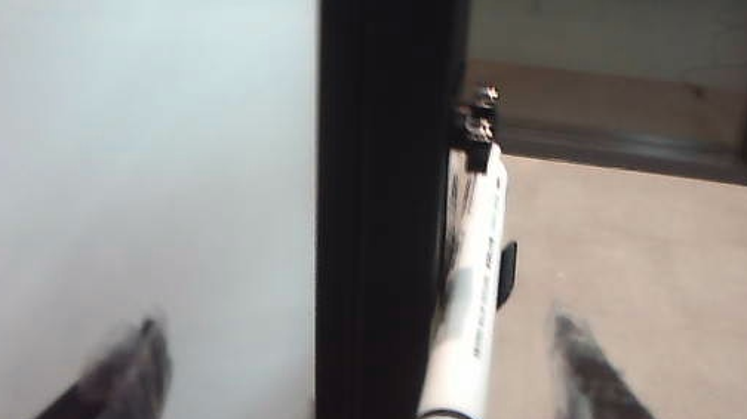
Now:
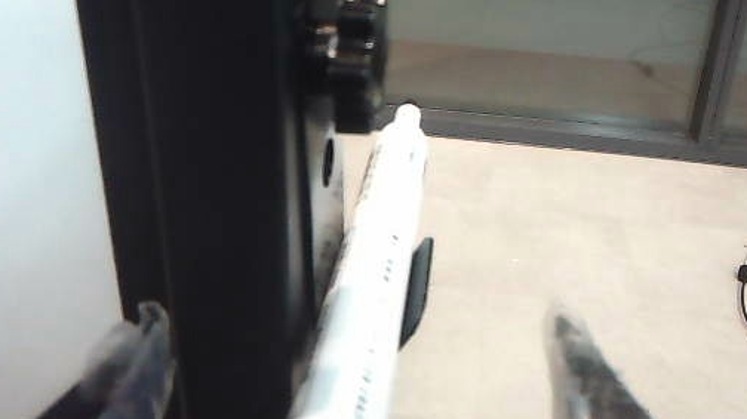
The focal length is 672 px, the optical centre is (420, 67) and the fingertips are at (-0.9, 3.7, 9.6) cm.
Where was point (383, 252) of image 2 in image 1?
[484, 248]
